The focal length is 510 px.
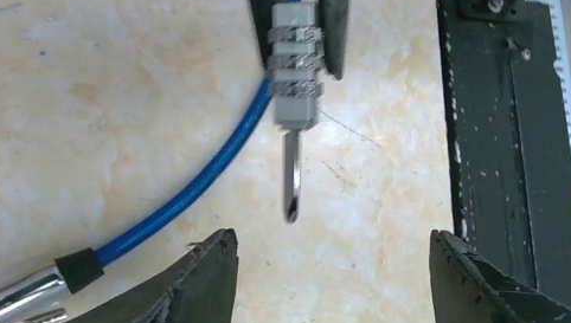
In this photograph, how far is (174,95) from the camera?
0.376 metres

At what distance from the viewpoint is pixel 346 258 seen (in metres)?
0.375

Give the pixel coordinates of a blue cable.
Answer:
(193, 188)

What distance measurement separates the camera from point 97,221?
34.4cm

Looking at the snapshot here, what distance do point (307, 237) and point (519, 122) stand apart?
0.709 feet

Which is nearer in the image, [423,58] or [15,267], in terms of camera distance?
[15,267]

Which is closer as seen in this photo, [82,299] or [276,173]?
[82,299]

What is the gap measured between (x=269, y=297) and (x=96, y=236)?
0.121m

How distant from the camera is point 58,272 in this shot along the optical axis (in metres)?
0.310

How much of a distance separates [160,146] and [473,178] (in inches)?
9.74

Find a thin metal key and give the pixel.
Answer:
[292, 179]

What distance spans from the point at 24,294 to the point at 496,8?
42.4 centimetres

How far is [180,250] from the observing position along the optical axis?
1.152 ft

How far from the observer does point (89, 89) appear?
14.33 inches

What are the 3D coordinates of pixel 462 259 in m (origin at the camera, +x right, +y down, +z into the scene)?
(0.040, 0.022, 0.111)

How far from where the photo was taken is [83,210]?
34.4 centimetres

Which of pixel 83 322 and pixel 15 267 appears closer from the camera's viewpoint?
pixel 83 322

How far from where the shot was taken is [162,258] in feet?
1.139

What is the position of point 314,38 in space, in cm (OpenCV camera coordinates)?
(0.8, -3.1, 12.9)
